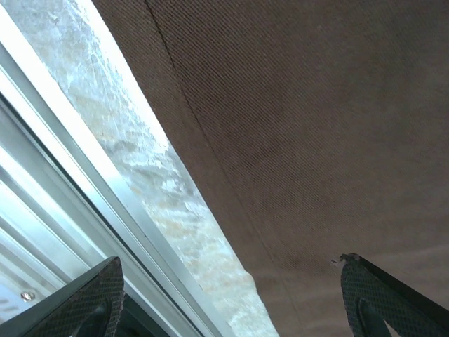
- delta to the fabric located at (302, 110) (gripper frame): Right: 34 mm; up: 40 mm; forward: 63 mm.
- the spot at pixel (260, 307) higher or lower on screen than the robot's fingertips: Lower.
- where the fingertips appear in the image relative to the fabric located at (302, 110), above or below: Below.
